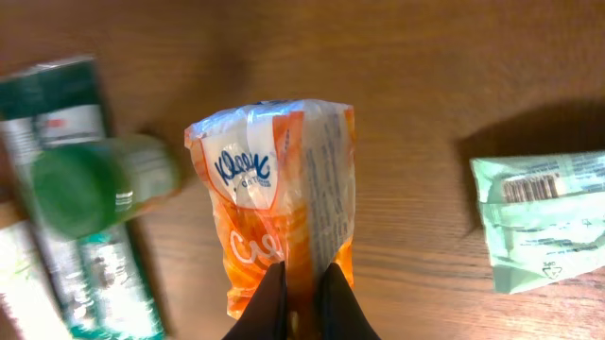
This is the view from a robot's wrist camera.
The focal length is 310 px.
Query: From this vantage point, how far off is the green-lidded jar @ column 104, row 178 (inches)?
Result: 8.1
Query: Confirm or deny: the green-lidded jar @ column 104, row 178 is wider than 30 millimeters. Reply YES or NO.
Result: YES
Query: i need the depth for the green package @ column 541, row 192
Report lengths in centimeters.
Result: 17.5
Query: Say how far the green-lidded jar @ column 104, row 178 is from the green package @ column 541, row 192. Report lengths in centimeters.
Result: 27.3
